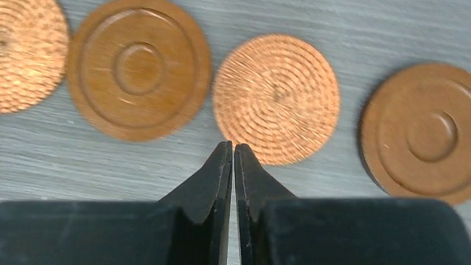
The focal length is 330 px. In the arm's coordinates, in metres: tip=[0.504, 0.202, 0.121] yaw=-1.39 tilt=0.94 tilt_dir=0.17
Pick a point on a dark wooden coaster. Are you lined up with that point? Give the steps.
Dark wooden coaster: at (139, 58)
Going straight down, the gripper lands at: (232, 143)
Error right in the picture ≈ -0.071 m
Error up in the picture ≈ 0.065 m
Picture right, in the arm's axes = (cos(yaw), sin(yaw)) = (cos(-1.39), sin(-1.39)) = (0.180, -0.984)
Picture up, in the arm's axes = (-sin(yaw), cos(yaw)) = (0.984, 0.180)
Move = error right * picture right + error up * picture up = -0.071 * (0.180, -0.984) + 0.065 * (0.984, 0.180) = (0.051, 0.082) m
Goal = tip + move = (0.504, 0.202) + (0.051, 0.082) = (0.555, 0.284) m
Distance to move = sqrt(0.051^2 + 0.082^2) = 0.097 m
Lined up (within 0.02 m)? 0.097 >= 0.02, so no
